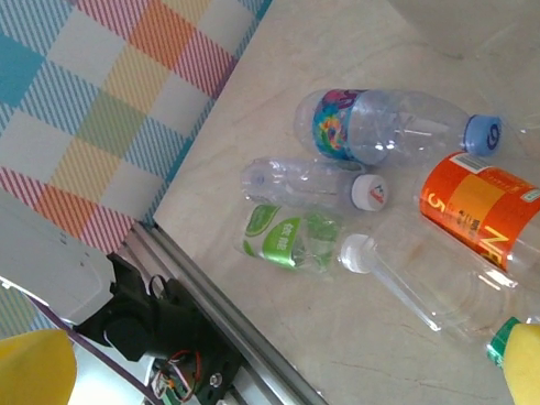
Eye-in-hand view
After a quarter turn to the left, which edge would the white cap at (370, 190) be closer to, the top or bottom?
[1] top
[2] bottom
[1]
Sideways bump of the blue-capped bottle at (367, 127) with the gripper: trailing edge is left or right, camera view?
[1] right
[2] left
[2]
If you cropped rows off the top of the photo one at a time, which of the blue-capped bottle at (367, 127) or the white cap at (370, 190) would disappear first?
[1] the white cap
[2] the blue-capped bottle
[2]
